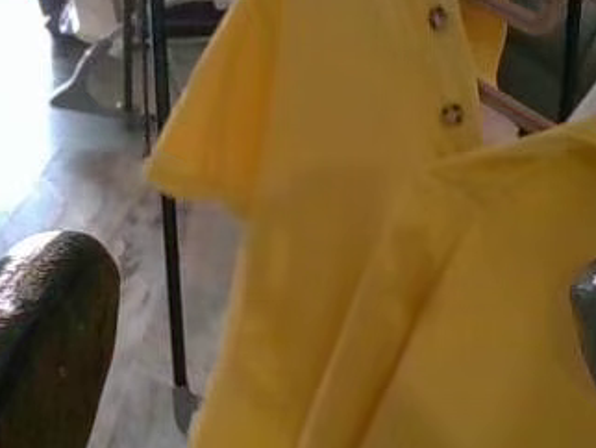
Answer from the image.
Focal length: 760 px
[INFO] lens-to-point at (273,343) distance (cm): 46.7
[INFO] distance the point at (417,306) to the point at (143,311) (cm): 84.0
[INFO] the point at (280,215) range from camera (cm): 44.3
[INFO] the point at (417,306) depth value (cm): 38.2
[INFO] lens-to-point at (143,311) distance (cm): 116.1
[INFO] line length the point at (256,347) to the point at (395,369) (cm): 11.0
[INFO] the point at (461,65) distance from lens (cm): 35.8
